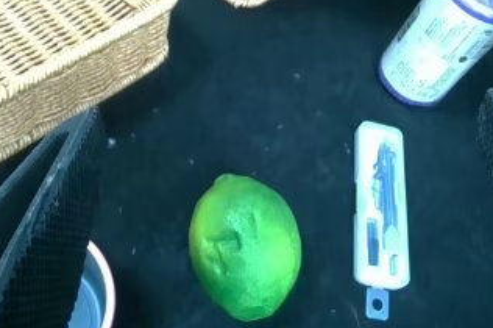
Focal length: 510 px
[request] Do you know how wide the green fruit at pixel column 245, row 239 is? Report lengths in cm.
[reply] 7.0 cm
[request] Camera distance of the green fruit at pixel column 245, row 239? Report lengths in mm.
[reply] 274 mm
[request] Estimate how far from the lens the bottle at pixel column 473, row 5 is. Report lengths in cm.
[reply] 34.4 cm
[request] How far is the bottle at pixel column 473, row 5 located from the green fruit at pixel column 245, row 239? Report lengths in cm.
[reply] 22.4 cm
